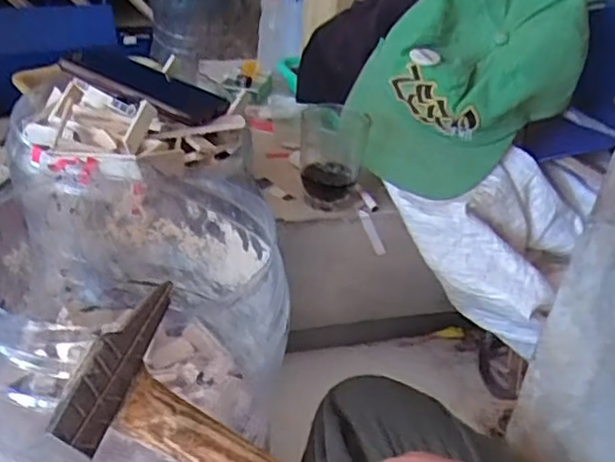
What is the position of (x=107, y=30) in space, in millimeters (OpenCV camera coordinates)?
(-391, -393, 1265)

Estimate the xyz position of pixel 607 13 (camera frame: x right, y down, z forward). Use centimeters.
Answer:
(30.8, -22.4, 69.4)

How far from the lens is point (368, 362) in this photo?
31.70 inches

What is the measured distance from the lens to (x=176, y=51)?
1.192 metres

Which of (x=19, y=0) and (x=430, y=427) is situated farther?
(x=19, y=0)

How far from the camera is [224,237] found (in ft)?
1.855

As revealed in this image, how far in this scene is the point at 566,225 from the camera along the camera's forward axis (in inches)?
29.09

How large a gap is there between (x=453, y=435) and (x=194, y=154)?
0.333 meters

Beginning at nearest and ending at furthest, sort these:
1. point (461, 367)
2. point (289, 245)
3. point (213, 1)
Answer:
point (289, 245) → point (461, 367) → point (213, 1)

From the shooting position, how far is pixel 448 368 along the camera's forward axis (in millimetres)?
813

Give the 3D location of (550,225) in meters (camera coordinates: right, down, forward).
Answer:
(0.262, -0.006, 0.728)

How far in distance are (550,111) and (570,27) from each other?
8.3 centimetres

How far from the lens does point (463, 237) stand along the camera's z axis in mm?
670

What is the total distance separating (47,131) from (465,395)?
0.541 metres

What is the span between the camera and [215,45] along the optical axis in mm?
1187

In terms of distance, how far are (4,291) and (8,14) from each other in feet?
2.777

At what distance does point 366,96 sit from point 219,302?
0.870 ft

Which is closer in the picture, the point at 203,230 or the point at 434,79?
the point at 203,230

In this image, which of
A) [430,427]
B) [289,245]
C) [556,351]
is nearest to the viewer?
[430,427]

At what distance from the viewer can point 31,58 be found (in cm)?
119.2

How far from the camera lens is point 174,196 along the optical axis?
1.834ft

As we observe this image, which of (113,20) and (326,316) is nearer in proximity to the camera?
(326,316)
